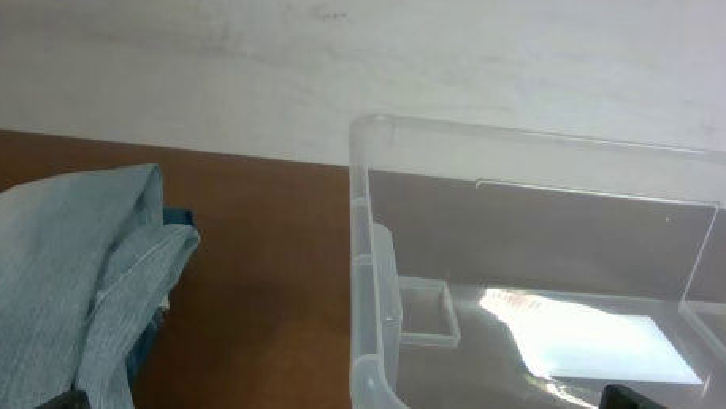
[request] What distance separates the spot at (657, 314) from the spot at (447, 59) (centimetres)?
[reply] The distance is about 33.1 cm.
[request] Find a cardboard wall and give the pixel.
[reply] I don't see a cardboard wall.
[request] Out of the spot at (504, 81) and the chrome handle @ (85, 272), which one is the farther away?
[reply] I can't find the chrome handle in this picture.
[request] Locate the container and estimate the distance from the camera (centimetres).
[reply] (381, 379), 15.0 cm
